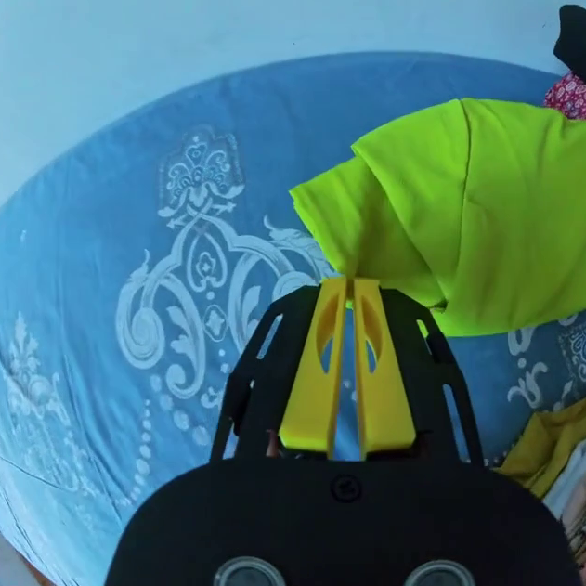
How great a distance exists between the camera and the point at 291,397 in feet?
0.230

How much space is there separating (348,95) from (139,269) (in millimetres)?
281

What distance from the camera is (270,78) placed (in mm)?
258

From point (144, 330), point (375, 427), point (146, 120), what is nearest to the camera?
point (375, 427)

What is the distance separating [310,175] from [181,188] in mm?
131

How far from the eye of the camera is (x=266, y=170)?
22.9cm

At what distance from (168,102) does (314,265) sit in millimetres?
311

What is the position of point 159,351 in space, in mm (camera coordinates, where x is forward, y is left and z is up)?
(217, 120, -51)

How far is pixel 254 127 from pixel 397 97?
160 millimetres

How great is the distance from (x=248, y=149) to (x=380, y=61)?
207 mm

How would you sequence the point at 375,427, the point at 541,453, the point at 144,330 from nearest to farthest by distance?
the point at 375,427 < the point at 541,453 < the point at 144,330

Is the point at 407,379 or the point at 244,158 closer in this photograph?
the point at 407,379

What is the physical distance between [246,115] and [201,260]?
0.168 meters

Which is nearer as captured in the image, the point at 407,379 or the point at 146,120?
the point at 407,379

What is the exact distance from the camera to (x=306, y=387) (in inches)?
2.85

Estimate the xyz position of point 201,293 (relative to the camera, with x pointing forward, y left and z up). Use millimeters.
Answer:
(218, 78, 0)

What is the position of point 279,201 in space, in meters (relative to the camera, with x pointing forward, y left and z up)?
(0.221, 0.013, 0.080)

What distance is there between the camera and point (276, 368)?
79 mm

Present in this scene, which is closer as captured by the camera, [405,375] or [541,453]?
[405,375]

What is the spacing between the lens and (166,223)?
9.42 inches

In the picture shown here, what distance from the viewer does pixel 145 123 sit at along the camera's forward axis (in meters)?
0.280

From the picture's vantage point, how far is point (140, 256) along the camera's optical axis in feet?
0.781

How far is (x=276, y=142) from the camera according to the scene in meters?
0.234
